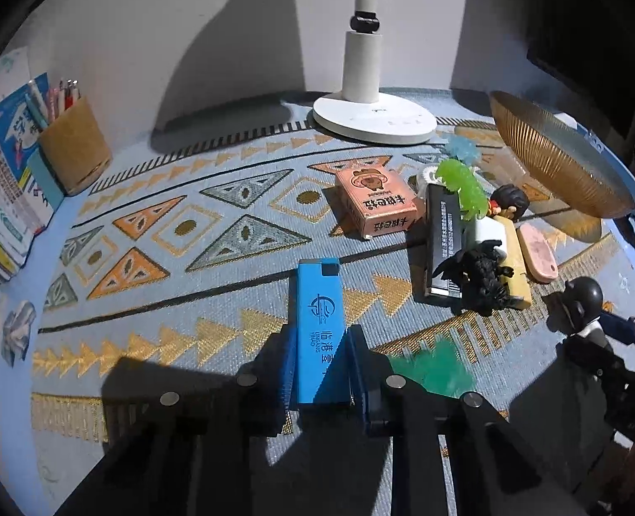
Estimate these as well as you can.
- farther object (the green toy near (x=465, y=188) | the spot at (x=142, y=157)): the spot at (x=142, y=157)
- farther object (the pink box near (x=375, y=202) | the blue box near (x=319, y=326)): the pink box
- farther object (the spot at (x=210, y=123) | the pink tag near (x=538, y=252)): the spot at (x=210, y=123)
